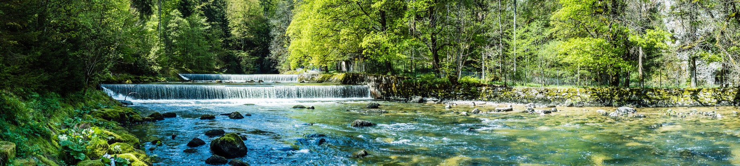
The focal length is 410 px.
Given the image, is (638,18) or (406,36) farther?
(406,36)

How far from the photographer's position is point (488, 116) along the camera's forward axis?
14938mm

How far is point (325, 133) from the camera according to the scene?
11219mm

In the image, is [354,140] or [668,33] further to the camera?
[668,33]

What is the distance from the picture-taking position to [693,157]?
7895 mm

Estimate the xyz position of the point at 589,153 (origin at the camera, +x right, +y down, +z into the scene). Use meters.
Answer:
(4.54, 1.46, 8.45)

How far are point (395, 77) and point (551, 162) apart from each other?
53.8 ft

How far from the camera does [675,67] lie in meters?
29.2

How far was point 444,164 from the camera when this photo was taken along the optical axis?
25.2 feet

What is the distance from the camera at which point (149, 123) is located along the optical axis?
12633mm

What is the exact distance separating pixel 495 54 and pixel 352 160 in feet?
66.6

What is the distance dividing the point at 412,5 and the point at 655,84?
17548 mm

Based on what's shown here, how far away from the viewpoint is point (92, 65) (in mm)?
13898

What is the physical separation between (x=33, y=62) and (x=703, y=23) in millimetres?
23295

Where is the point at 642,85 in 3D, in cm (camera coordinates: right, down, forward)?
(1254, 12, 1880)

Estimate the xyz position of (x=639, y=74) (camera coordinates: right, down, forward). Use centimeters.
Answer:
(1291, -39, 1956)

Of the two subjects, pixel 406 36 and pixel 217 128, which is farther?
pixel 406 36

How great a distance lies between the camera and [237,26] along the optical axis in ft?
182

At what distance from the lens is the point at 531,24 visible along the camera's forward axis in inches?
1214

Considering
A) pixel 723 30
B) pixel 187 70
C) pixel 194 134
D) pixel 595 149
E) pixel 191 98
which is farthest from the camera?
pixel 187 70

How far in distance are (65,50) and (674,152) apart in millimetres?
15300

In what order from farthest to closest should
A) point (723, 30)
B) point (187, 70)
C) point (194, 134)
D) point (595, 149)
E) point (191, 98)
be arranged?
1. point (187, 70)
2. point (191, 98)
3. point (723, 30)
4. point (194, 134)
5. point (595, 149)

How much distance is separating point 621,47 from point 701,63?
18.8 ft
